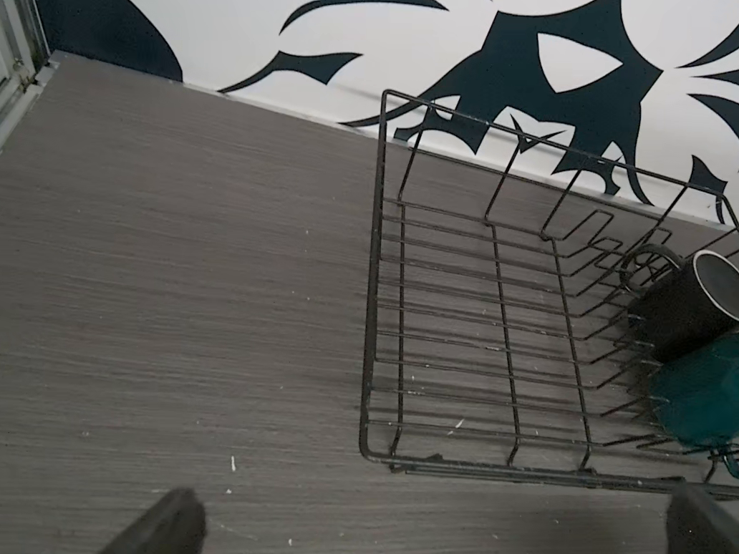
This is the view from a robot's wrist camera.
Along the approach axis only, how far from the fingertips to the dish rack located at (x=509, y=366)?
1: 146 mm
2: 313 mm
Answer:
2
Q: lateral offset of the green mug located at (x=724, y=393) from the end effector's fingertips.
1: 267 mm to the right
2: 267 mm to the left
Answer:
1
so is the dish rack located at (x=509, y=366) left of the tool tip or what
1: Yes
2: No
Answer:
2
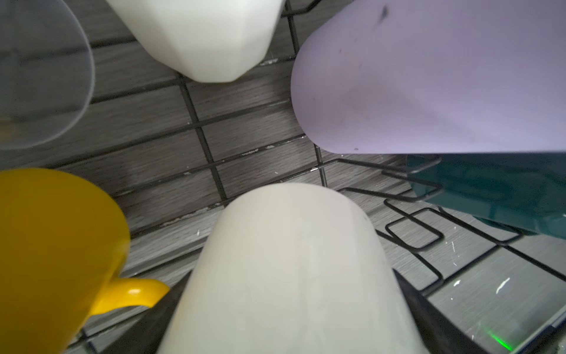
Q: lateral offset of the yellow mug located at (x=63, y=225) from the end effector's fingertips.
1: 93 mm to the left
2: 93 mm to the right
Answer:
1
